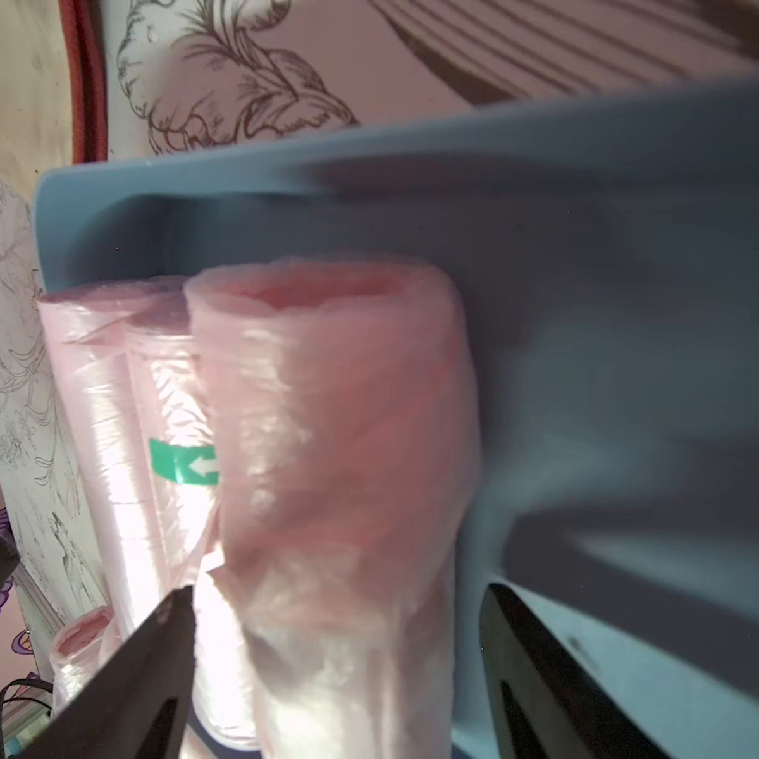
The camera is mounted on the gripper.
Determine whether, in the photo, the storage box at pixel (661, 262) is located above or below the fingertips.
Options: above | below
above
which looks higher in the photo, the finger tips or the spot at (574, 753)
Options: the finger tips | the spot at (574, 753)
the finger tips
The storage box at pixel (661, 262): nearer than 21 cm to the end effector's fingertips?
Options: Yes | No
Yes
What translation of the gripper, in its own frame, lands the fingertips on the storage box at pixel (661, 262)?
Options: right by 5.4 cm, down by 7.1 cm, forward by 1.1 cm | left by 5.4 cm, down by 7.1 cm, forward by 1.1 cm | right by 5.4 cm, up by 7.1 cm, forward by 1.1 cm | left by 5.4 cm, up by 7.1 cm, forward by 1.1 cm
right by 5.4 cm, up by 7.1 cm, forward by 1.1 cm
